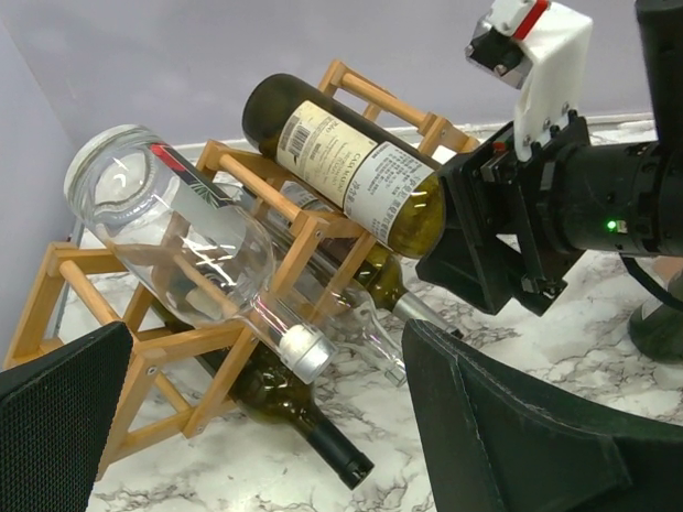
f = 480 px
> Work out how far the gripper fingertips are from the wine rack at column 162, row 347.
roughly 18.7 centimeters
